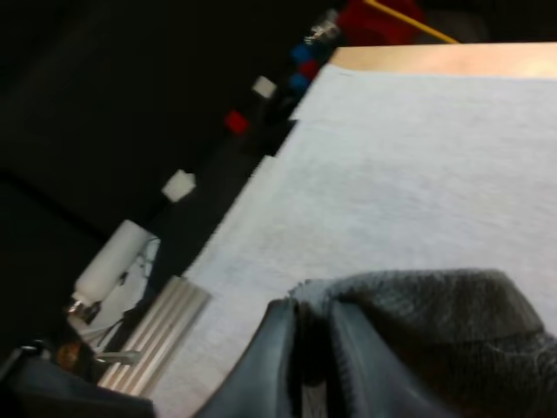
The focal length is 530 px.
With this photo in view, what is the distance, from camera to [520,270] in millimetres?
496

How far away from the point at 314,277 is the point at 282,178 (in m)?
0.190

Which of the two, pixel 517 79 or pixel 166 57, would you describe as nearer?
pixel 517 79

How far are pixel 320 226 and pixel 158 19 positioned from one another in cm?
69.9

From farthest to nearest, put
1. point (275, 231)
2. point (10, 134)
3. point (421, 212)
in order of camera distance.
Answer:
point (10, 134), point (275, 231), point (421, 212)

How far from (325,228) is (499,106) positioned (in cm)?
24.8

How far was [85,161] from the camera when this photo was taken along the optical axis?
3.740 feet

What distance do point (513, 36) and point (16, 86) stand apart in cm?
109.4

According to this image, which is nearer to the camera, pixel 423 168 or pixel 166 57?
pixel 423 168

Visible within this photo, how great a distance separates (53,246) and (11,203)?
0.133 meters

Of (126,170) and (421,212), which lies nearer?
(421,212)

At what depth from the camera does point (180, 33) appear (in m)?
1.160

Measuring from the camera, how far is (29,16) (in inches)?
39.48

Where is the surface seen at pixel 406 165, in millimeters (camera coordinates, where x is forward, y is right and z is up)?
(648, 148, 63)

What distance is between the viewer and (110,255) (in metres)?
1.250

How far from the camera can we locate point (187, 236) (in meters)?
1.183

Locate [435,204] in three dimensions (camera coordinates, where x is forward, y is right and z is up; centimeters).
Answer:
(59.0, 16.7, 1.5)

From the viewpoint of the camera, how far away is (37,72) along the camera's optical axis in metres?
1.034

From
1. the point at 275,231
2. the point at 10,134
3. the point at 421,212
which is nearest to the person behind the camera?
the point at 421,212

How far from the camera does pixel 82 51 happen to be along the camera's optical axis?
105.9cm

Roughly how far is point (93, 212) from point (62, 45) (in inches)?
14.15

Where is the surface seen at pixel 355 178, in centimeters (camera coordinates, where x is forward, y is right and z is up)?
(68.2, 9.1, 5.1)

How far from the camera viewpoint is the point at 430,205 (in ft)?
1.949
